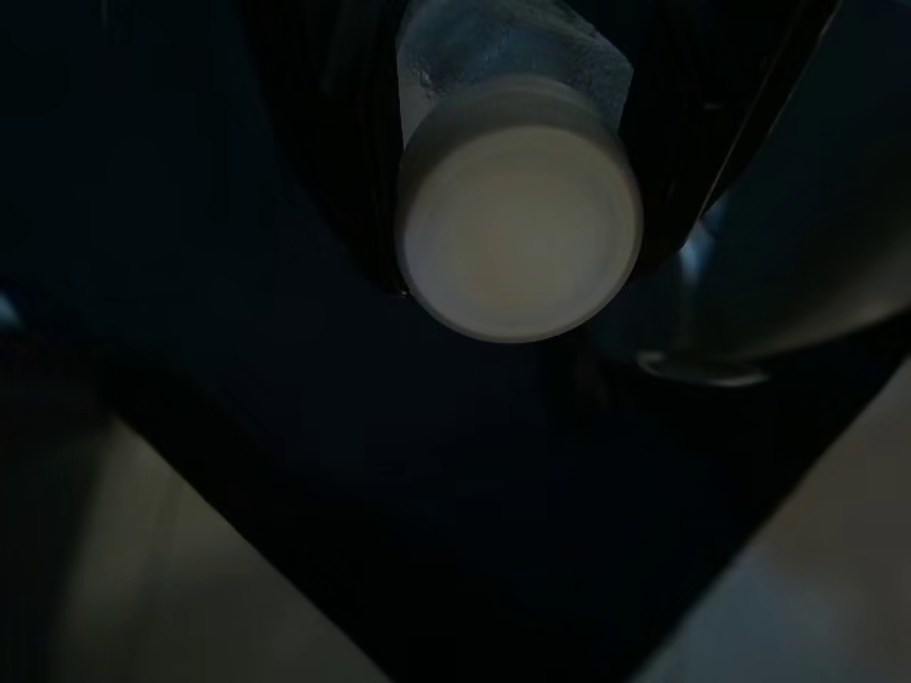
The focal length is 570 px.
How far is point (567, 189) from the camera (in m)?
0.077
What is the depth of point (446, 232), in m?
0.080
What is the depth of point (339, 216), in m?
0.081
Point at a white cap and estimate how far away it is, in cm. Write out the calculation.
Location: (520, 228)
Edge pixels: (399, 209), (639, 209)
Size in pixels = 639 - 399 = 240 px
Actual size ~ 3.4 cm
Distance = focal length * actual size / size in pixels = 570 * 3.4 / 240 = 8.1 cm
